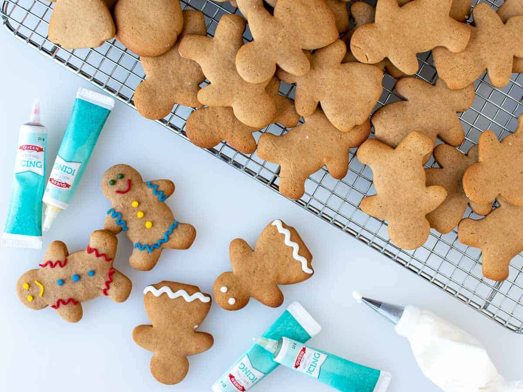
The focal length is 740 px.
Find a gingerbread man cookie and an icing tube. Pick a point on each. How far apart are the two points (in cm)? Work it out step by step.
Gingerbread man cookie: at (402, 188), depth ≈ 47.0 cm
Icing tube: at (75, 150), depth ≈ 50.5 cm
Gap in the image plane ≈ 21.8 cm
Depth gap = 50.5 − 47.0 = 3.5 cm
Distance = √(gap in the image plane² + depth gap²) = √(21.8² + 3.5²) = 22.1 cm
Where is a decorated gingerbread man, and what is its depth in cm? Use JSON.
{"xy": [75, 278], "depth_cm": 51.2}
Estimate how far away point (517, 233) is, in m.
0.480
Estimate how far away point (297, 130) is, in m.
0.479
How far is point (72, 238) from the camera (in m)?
0.531
